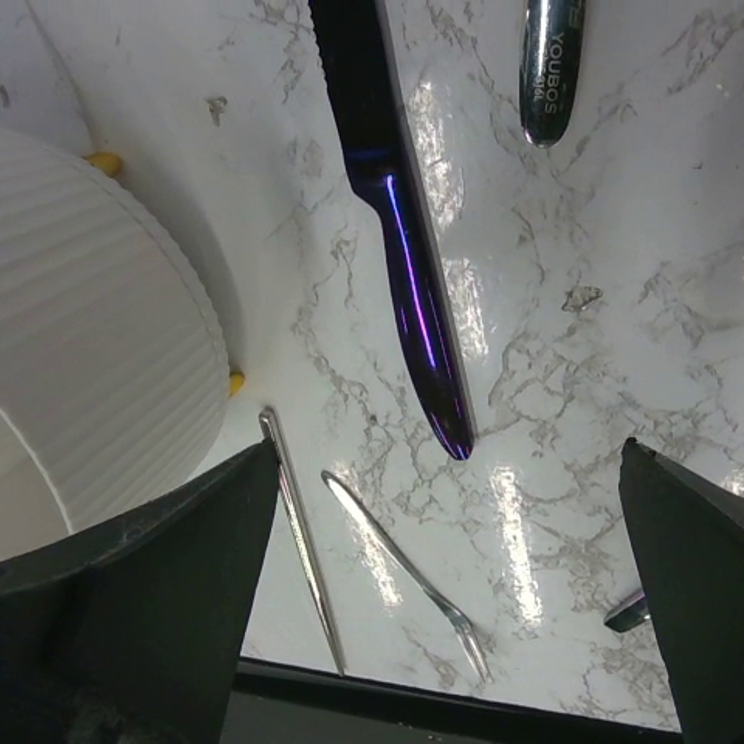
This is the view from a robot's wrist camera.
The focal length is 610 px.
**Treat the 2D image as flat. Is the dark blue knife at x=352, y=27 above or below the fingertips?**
Above.

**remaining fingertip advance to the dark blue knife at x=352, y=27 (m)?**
Roughly 0.094 metres.

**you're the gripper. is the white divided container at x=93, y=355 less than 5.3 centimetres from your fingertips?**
No.

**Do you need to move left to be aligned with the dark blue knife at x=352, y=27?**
Yes.

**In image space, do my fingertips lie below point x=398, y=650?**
No.

